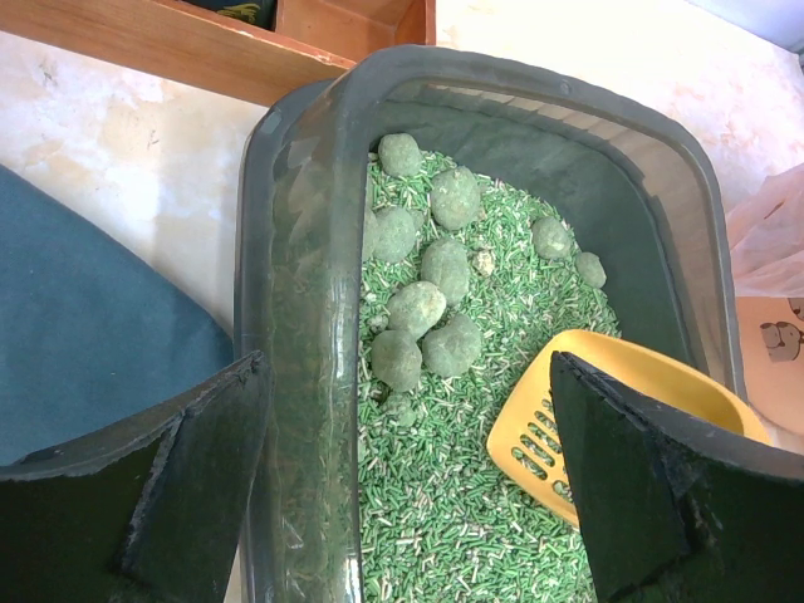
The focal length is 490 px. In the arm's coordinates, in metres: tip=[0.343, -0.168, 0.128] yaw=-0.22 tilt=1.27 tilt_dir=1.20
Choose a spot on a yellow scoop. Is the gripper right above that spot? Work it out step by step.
Yellow scoop: at (523, 445)
Going straight down, the gripper lands at: (332, 403)
Gap right in the picture ≈ 0.094 m
Gap up in the picture ≈ -0.016 m
Picture right, in the arm's axes = (cos(yaw), sin(yaw)) = (cos(-0.22), sin(-0.22)) = (0.976, -0.218)
Picture up, in the arm's axes = (-sin(yaw), cos(yaw)) = (0.218, 0.976)
Move = gap right × picture right + gap up × picture up = 0.094 × (0.976, -0.218) + (-0.016) × (0.218, 0.976) = (0.088, -0.036) m
Target = tip + move = (0.343, -0.168) + (0.088, -0.036) = (0.431, -0.204) m
Length of the move = √(0.088² + (-0.036)²) = 0.095 m
Lined up (within 0.02 m)? 0.095 ≥ 0.02, so no
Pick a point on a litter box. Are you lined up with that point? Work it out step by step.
Litter box: at (623, 172)
Going straight down, the gripper lands at: (332, 403)
Gap right in the picture ≈ 0.165 m
Gap up in the picture ≈ 0.148 m
Picture right, in the arm's axes = (cos(yaw), sin(yaw)) = (cos(-0.22), sin(-0.22)) = (0.976, -0.218)
Picture up, in the arm's axes = (-sin(yaw), cos(yaw)) = (0.218, 0.976)
Move = gap right × picture right + gap up × picture up = 0.165 × (0.976, -0.218) + 0.148 × (0.218, 0.976) = (0.193, 0.108) m
Target = tip + move = (0.343, -0.168) + (0.193, 0.108) = (0.536, -0.060) m
Length of the move = √(0.193² + 0.108²) = 0.221 m
Lined up (within 0.02 m)? 0.221 ≥ 0.02, so no
